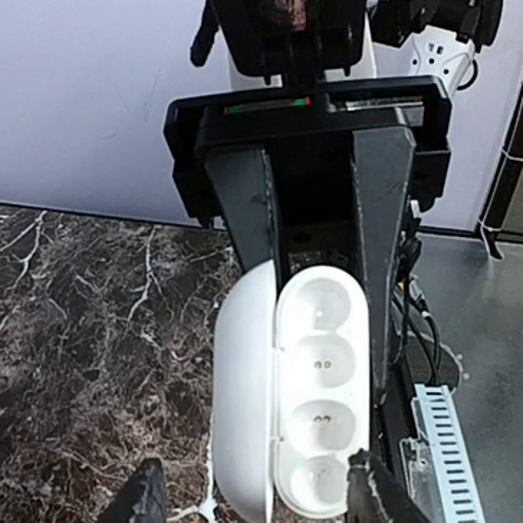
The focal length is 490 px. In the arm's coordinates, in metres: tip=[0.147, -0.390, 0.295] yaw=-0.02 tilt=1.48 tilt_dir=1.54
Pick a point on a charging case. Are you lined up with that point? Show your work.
Charging case: at (290, 375)
Where the gripper would land if lowered straight down: (255, 495)
Error right in the picture: about 0.007 m
Error up in the picture: about 0.028 m
Picture right, in the arm's axes = (cos(yaw), sin(yaw)) = (cos(-0.02), sin(-0.02)) = (1.000, -0.020)
Picture up, in the arm's axes = (-sin(yaw), cos(yaw)) = (0.020, 1.000)
Move = error right * picture right + error up * picture up = 0.007 * (1.000, -0.020) + 0.028 * (0.020, 1.000) = (0.008, 0.028) m
Goal = tip + move = (0.147, -0.390) + (0.008, 0.028) = (0.155, -0.362) m
Distance to move = sqrt(0.008^2 + 0.028^2) = 0.029 m
Lined up (within 0.02 m)? 0.029 >= 0.02, so no
